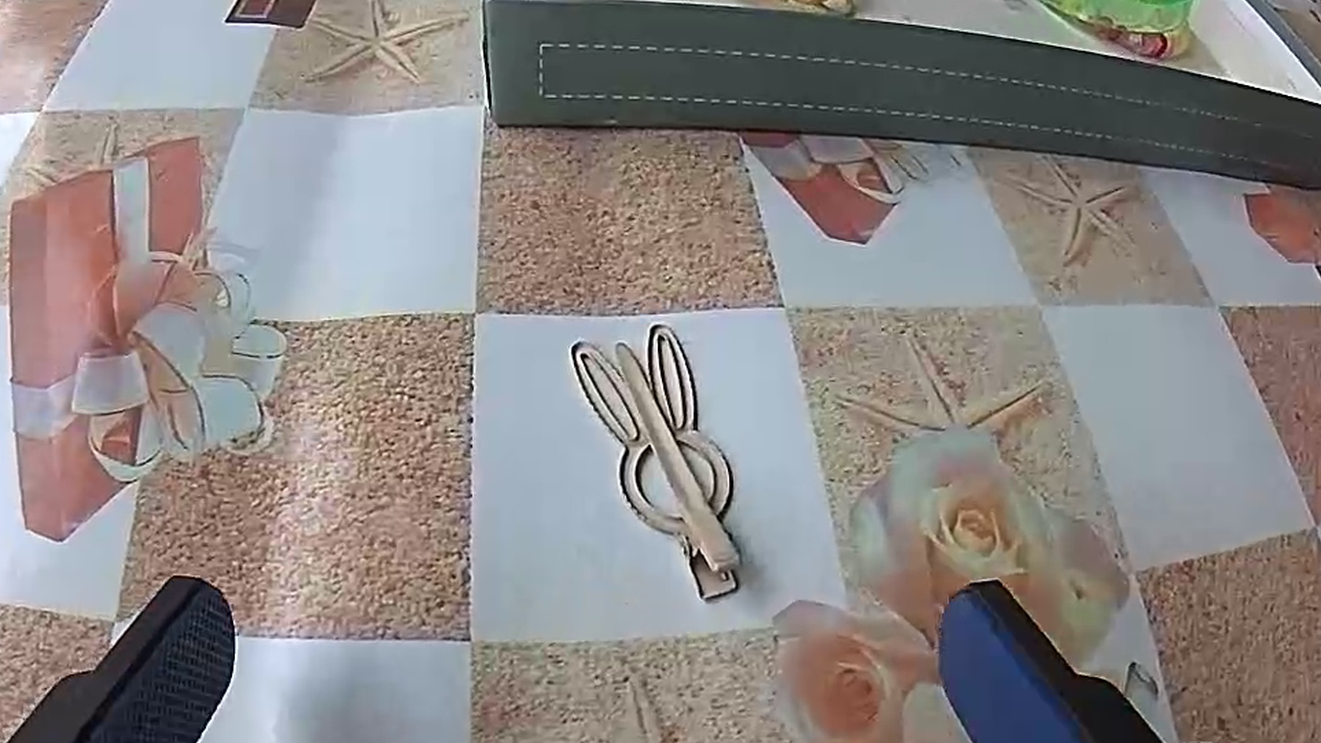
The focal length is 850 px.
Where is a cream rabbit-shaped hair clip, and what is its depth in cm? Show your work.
Position in the image: (646, 408)
Opposite edges: (620, 481), (715, 444)
Size in pixels = √((715 - 620)² + (481 - 444)²) = 102 px
Actual size ≈ 1.9 cm
Distance from the camera = focal length · actual size / size in pixels = 850 · 1.9 / 102 = 15.8 cm
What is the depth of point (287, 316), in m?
0.166
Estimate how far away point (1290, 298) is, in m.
0.184
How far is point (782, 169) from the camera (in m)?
0.198
